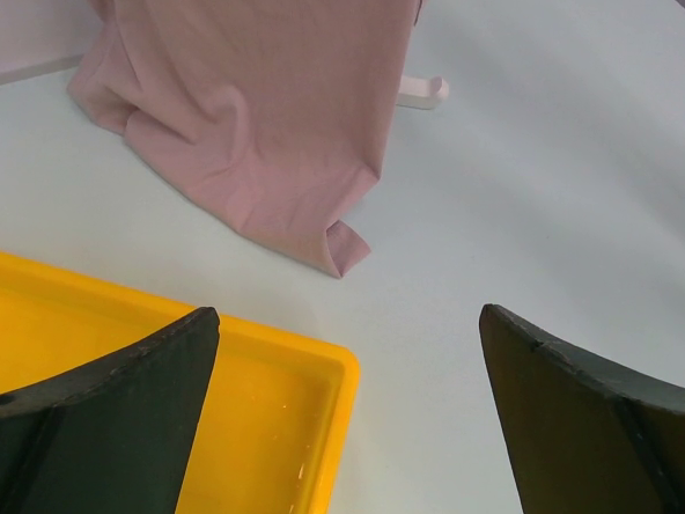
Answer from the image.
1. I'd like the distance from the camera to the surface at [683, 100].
Around 593 millimetres
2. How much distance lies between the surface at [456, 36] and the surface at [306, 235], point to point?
Around 384 millimetres
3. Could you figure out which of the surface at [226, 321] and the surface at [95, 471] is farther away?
The surface at [226, 321]
